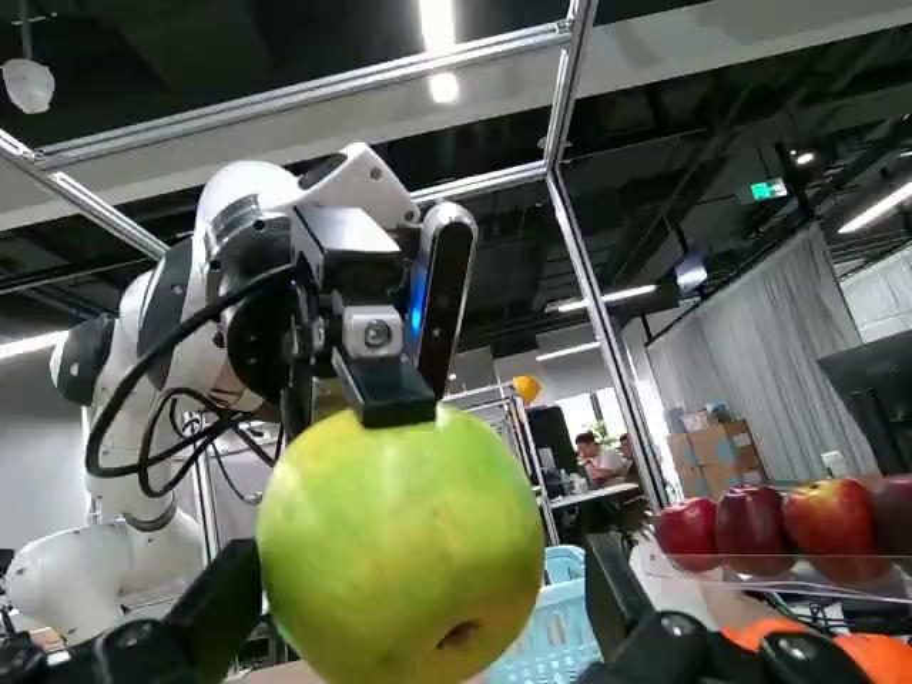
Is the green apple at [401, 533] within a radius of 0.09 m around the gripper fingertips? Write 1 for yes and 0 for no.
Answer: 1
